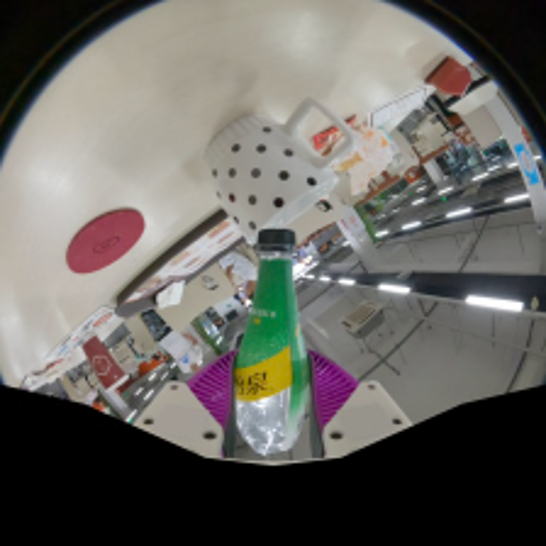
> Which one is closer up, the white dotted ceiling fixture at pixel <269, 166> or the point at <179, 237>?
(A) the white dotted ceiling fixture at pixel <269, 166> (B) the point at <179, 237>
A
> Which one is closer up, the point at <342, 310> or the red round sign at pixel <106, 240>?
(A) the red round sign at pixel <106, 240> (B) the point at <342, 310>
A
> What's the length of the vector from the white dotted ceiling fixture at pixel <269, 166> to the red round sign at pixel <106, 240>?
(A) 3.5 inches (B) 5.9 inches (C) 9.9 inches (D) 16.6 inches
B
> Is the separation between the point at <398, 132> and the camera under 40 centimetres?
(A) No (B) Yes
A
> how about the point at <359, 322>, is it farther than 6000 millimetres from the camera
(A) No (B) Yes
A
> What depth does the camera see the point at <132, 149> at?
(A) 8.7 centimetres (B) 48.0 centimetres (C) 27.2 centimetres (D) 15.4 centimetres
A
